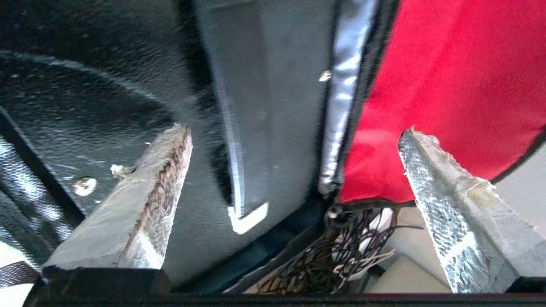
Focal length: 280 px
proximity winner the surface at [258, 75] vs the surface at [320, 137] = surface at [258, 75]
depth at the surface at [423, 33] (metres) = 0.206
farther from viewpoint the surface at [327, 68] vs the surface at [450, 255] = surface at [327, 68]
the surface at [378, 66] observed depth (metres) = 0.211
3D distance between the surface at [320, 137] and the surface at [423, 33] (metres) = 0.112
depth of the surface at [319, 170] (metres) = 0.267
